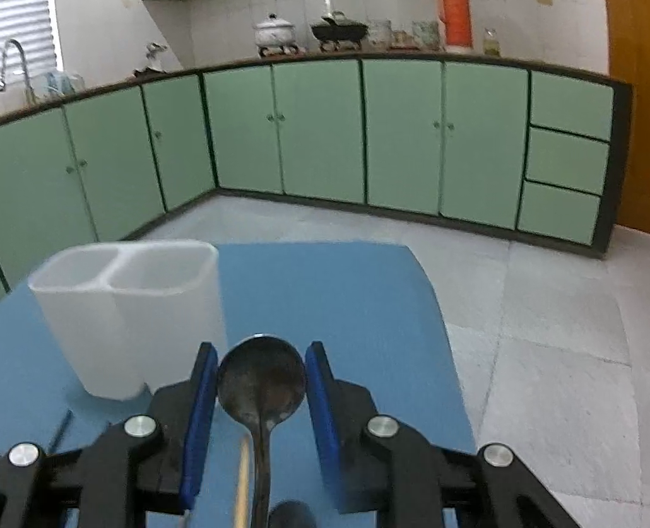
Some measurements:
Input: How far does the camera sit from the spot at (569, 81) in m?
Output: 1.17 m
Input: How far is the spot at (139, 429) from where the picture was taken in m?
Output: 0.07 m
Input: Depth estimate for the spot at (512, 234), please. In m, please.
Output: 1.59 m
